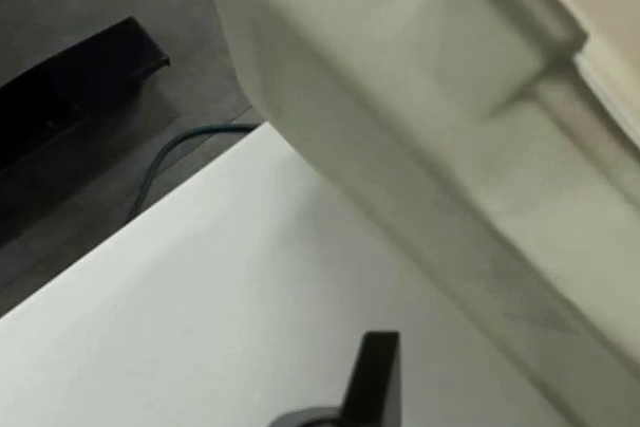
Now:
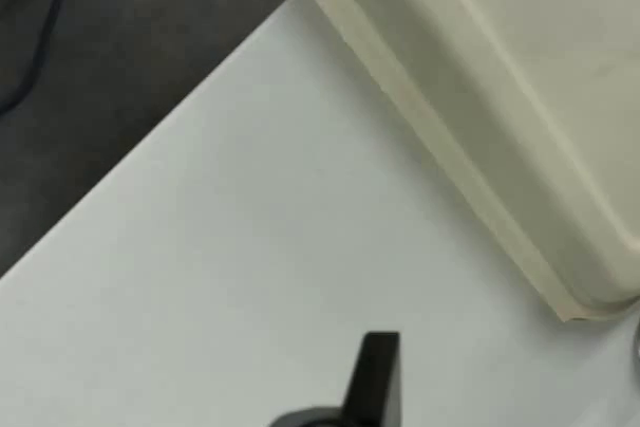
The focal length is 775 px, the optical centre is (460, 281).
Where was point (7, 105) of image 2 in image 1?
hidden
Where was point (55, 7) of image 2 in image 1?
hidden
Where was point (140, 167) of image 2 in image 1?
[132, 242]
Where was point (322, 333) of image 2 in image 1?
out of view
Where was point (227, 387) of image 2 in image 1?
out of view
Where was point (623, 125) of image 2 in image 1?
out of view
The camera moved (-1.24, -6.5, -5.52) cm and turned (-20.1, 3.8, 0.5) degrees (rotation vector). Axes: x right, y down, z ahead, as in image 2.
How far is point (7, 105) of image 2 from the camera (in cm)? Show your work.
Same point in image 1: hidden, so can't triangulate
Depth ≈ 103.5 cm
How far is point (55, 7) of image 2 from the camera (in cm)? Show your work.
Same point in image 1: hidden, so can't triangulate
Depth ≈ 103.3 cm
